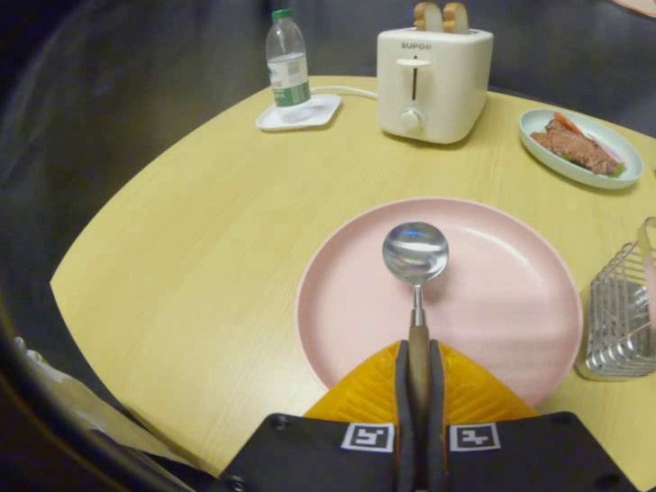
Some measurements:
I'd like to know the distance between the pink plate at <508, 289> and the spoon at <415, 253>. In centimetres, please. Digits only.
8.8
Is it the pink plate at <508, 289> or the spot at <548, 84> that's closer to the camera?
pink plate at <508, 289>
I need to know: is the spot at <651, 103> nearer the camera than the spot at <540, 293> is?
No.
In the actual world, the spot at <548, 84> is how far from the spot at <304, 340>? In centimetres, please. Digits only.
71.4
